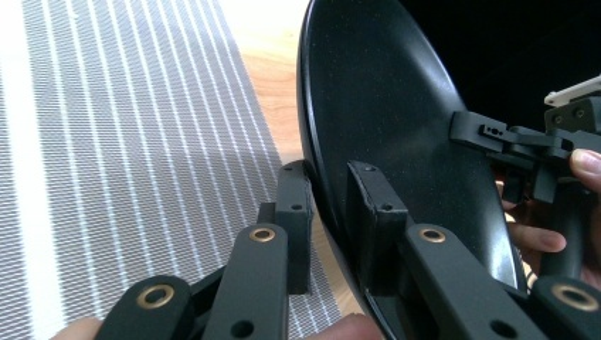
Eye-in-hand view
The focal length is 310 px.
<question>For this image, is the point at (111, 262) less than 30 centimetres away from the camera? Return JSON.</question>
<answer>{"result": true}</answer>
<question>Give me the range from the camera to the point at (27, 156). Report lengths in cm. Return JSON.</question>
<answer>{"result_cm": 15.2}</answer>
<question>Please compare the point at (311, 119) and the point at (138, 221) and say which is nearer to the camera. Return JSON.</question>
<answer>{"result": "point at (311, 119)"}</answer>
